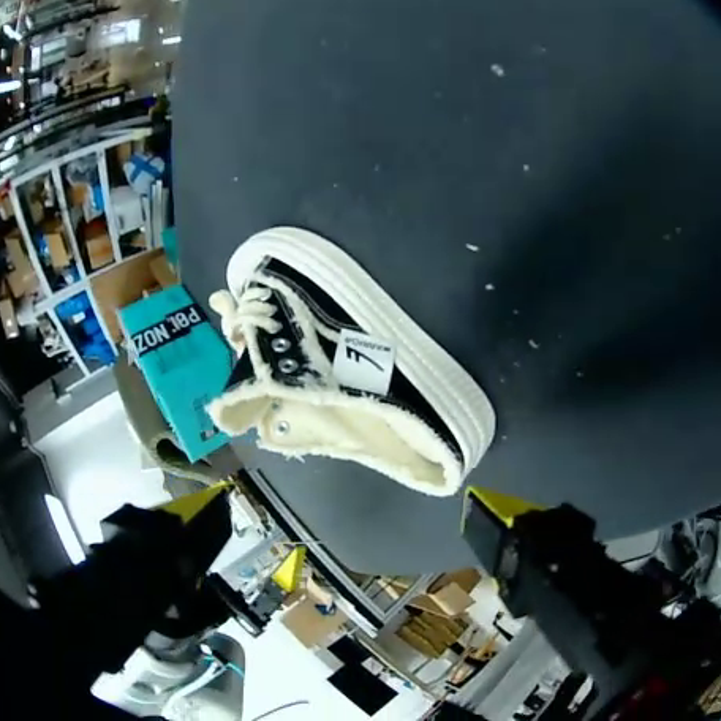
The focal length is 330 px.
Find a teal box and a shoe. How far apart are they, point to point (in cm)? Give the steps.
Teal box: at (182, 356), depth ~ 51.6 cm
Shoe: at (340, 377), depth ~ 19.0 cm
Difference across the image ~ 27.0 cm
Depth difference = 51.6 - 19.0 = 32.6 cm
Total distance = sqrt(difference across the image**2 + depth difference**2) = sqrt(27.0**2 + 32.6**2) = 42.3 cm
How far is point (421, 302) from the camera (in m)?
0.21
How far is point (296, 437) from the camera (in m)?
0.24
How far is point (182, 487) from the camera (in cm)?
286.1
